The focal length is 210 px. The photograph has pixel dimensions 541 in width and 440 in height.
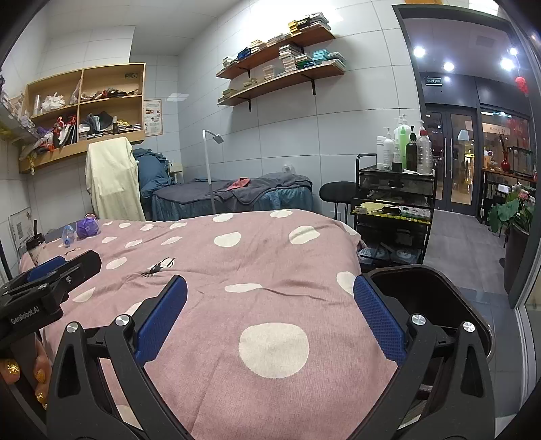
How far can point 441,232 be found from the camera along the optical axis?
87.85 inches

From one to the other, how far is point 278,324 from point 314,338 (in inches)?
1.71

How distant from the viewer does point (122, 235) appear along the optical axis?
0.720m

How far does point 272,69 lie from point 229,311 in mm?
1601

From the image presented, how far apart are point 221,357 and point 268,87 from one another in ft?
5.673

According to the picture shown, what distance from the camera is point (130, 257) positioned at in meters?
0.478

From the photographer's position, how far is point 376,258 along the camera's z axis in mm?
787

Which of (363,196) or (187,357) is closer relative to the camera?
(187,357)

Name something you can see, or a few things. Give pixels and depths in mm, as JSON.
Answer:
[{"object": "black bin", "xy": [423, 294], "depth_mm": 363}]

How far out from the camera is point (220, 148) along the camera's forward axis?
86.17 inches

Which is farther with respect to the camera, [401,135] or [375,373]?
[401,135]

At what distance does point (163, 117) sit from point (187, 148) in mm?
690

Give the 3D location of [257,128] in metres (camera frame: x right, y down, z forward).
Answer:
(-0.121, -0.812, 1.749)

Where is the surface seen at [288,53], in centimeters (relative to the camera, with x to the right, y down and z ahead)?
(12.2, -117.1, 112.9)

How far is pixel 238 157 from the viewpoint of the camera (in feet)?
6.611

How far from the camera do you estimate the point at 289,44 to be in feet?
3.615

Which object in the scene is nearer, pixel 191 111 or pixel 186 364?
pixel 186 364

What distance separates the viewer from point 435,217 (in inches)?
109.83
